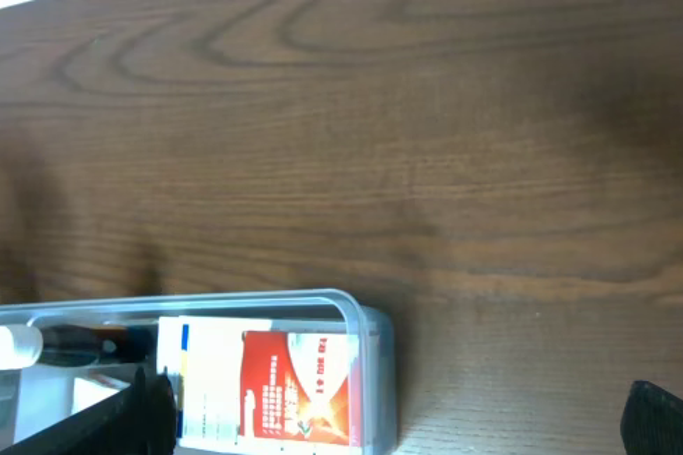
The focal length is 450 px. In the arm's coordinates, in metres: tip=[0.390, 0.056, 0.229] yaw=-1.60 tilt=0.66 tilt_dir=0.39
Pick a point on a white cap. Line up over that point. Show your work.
White cap: at (13, 342)
Going straight down, the gripper lands at: (502, 353)
Error right in the picture ≈ -0.311 m
Error up in the picture ≈ 0.006 m
Picture right, in the arm's axes = (cos(yaw), sin(yaw)) = (cos(-1.60), sin(-1.60)) = (-0.029, -1.000)
Picture up, in the arm's axes = (-sin(yaw), cos(yaw)) = (1.000, -0.029)
Move = error right × picture right + error up × picture up = -0.311 × (-0.029, -1.000) + 0.006 × (1.000, -0.029) = (0.015, 0.311) m
New position = tip + move = (0.390, 0.056) + (0.015, 0.311) = (0.405, 0.367) m
Distance to move = √(0.015² + 0.311²) = 0.311 m
Lined up before the move (within 0.02 m)? 0.311 ≥ 0.02, so no
